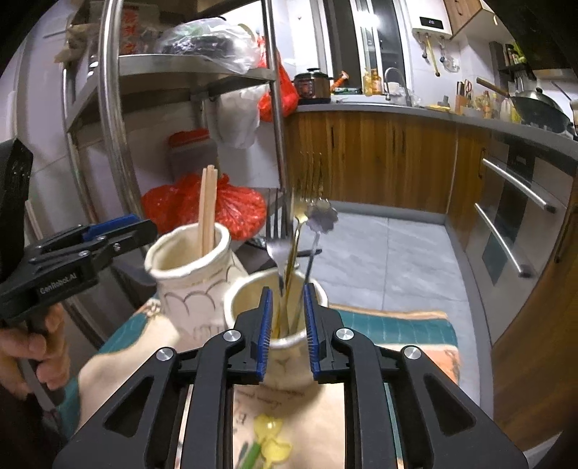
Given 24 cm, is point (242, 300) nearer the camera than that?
Yes.
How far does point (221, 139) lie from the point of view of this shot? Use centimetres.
91 cm.
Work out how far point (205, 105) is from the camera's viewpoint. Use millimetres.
759 mm.
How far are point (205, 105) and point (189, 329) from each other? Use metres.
0.91 m.
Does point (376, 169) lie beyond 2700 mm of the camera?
No.
